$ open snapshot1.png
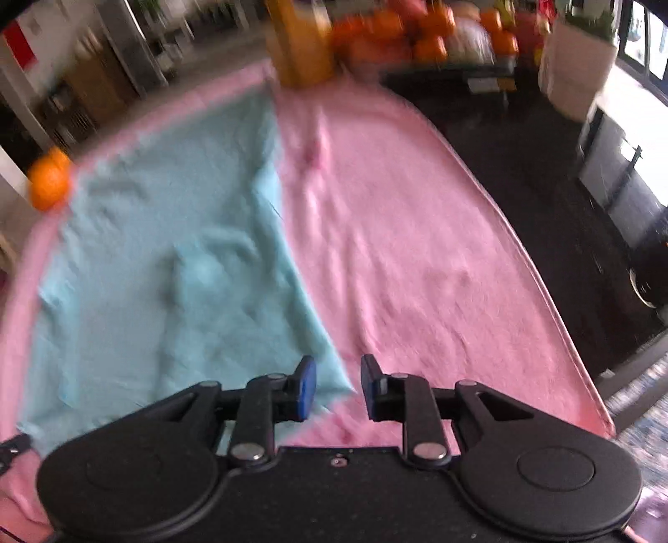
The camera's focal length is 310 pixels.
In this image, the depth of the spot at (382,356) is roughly 0.18 m.
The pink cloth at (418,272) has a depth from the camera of 0.21 m.
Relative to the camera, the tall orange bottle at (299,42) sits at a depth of 0.30 m.
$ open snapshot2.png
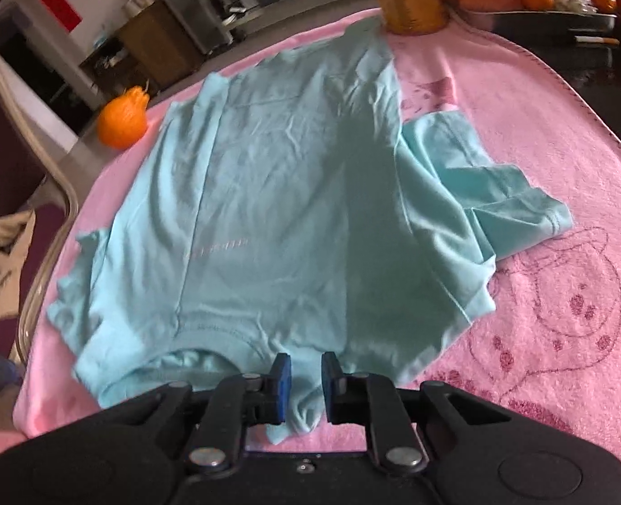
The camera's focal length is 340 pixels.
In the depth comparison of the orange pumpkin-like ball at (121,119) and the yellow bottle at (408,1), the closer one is the yellow bottle.
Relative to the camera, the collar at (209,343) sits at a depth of 0.21 m.
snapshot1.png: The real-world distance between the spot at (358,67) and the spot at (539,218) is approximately 0.29 m.
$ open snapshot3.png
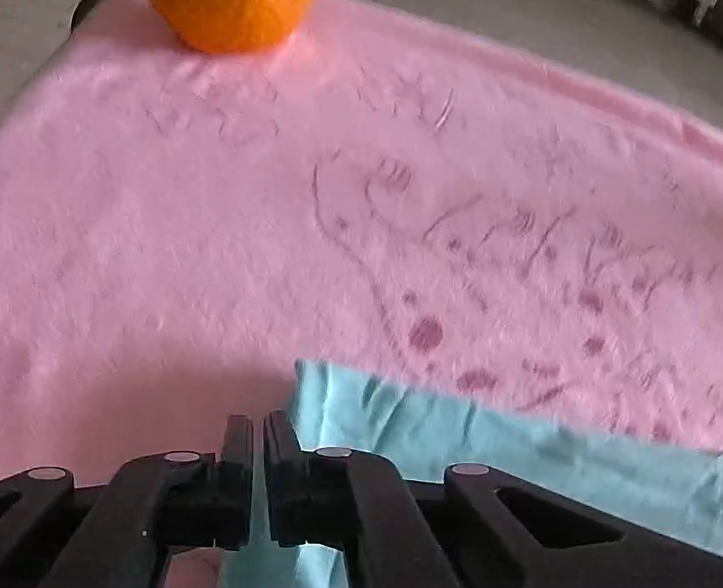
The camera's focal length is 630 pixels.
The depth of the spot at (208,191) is 0.26 m.
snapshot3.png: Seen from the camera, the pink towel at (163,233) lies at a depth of 0.24 m.
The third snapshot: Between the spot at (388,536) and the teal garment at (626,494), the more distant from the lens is the teal garment at (626,494).
